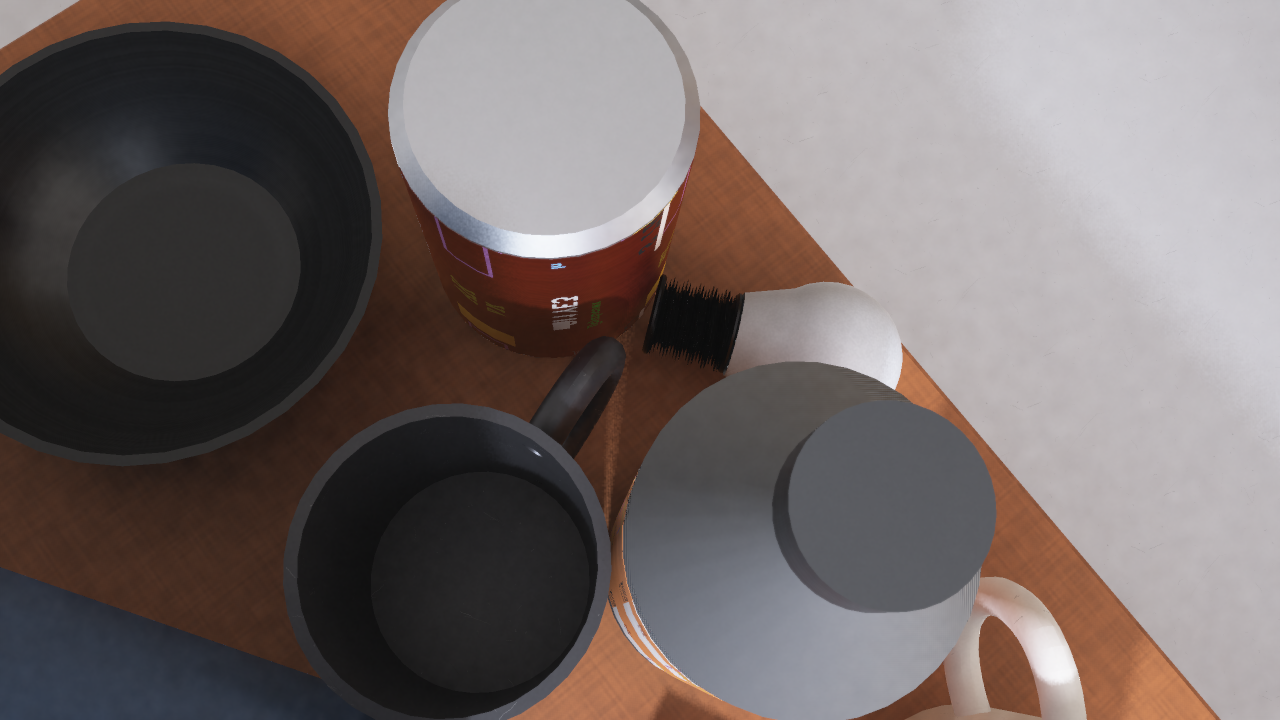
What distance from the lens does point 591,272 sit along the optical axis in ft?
0.920

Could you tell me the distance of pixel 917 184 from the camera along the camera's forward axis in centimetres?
110.9

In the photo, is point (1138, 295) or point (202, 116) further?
point (1138, 295)

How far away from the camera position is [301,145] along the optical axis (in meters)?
0.358

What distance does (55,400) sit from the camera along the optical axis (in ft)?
1.096

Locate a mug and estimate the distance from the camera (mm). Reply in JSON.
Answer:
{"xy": [456, 554], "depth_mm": 347}

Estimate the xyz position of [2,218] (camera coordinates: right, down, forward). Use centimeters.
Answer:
(-19.3, -4.3, 34.7)

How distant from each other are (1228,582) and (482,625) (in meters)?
0.916

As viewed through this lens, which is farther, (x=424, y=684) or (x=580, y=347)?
(x=580, y=347)

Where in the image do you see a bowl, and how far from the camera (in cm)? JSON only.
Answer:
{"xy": [173, 241], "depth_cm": 36.4}

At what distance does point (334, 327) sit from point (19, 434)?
89 millimetres

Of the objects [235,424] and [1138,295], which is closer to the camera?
[235,424]

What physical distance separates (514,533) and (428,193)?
126 mm

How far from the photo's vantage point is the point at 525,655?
342 millimetres

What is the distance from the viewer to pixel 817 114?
3.671ft

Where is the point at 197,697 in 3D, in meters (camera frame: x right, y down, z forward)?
(-0.091, 0.069, 0.236)

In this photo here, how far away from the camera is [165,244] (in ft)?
1.192

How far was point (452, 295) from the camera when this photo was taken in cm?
34.3

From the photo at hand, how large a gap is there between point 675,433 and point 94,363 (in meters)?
0.219
